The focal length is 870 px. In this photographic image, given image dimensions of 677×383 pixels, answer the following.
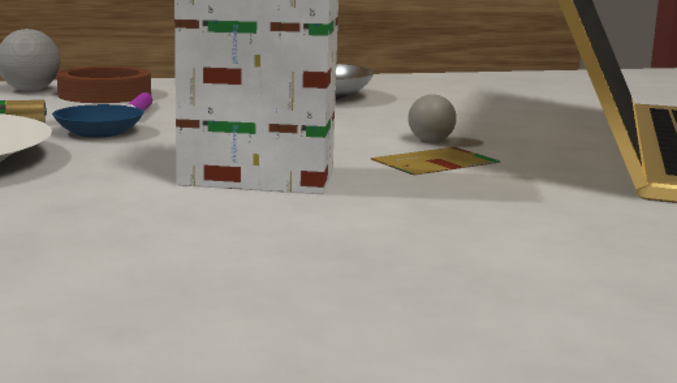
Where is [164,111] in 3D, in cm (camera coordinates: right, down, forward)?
(-16.8, -7.7, 83.1)

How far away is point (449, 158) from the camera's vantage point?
68.1cm

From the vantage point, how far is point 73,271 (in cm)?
42.7

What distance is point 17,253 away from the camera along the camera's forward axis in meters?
0.448

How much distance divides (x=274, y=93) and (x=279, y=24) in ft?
0.146

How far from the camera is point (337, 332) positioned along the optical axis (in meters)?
0.375

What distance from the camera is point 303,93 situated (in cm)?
55.7

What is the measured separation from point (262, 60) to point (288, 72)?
0.018 m

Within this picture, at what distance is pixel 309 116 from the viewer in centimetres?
56.1

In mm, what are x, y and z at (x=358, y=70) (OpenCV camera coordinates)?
(22, -133, 961)

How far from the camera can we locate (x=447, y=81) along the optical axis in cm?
106.6

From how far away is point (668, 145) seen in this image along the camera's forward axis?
27.36 inches

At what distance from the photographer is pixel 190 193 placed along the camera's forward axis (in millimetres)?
566

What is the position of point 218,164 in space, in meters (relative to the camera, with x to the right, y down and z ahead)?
(-0.080, -0.018, 0.576)
